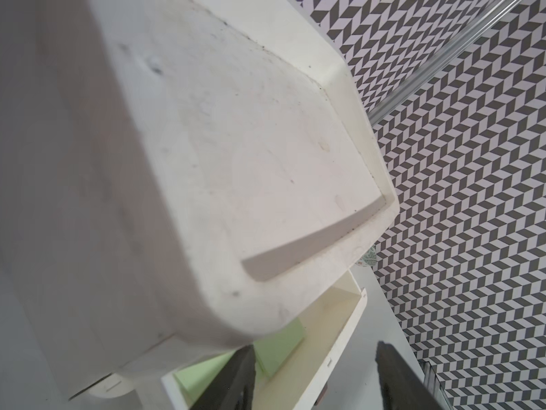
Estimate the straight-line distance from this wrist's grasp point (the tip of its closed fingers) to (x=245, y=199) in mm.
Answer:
66

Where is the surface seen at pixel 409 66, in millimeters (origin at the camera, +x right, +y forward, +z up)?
(367, 586, 344)

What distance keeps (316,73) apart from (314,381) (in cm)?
29.8

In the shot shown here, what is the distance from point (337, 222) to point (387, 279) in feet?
2.255

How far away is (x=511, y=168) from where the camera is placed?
493mm

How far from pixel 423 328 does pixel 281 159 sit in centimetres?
80.0

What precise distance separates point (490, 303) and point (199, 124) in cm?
80.8

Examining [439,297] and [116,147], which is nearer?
[116,147]

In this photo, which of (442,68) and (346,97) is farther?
(442,68)

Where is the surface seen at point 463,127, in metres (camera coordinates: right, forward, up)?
(0.508, 0.555, 0.195)

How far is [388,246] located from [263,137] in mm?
699

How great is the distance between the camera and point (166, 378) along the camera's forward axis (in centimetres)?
14.0

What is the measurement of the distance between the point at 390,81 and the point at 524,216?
0.468m

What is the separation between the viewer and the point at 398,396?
5.9cm

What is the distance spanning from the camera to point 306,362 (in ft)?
0.723

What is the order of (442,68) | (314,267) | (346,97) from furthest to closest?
(442,68) → (346,97) → (314,267)

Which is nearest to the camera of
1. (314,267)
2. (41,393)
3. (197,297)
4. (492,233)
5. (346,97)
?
(197,297)

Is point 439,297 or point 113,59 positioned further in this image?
point 439,297

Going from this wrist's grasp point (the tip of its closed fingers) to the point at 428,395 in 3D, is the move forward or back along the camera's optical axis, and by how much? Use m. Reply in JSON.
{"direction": "back", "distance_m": 0.035}

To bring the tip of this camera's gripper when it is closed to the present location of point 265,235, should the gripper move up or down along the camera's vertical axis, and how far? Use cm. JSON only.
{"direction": "up", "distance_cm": 4.3}

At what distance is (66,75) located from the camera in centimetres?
8.1

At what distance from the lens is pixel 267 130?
0.489ft

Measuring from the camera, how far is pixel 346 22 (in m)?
0.406

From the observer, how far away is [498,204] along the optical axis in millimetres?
513

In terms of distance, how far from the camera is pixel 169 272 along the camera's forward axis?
66 mm

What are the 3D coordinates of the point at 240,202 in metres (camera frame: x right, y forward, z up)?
(-0.013, 0.105, 0.000)

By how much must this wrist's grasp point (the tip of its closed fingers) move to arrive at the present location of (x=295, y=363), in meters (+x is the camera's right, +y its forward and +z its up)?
(0.010, 0.140, -0.099)
